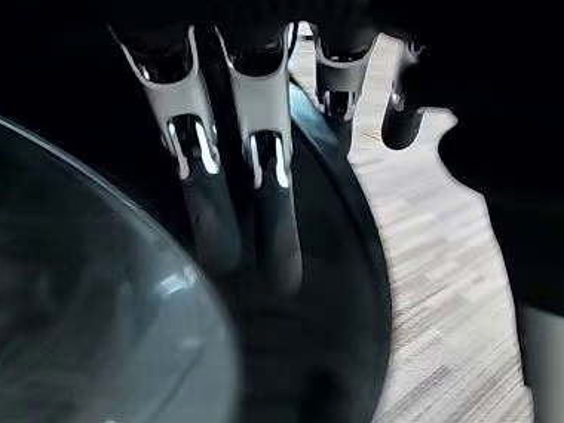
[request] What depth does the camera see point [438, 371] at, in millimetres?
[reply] About 684 millimetres.
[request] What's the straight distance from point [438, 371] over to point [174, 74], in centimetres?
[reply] Close to 69.0 centimetres.
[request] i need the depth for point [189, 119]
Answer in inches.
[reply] I'd say 4.7 inches.
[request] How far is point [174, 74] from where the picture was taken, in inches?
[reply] The camera is 4.4 inches from point [174, 74].
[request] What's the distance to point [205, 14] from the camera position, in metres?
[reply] Looks like 0.100 metres.
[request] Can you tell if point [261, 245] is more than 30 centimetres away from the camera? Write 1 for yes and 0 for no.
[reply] 0
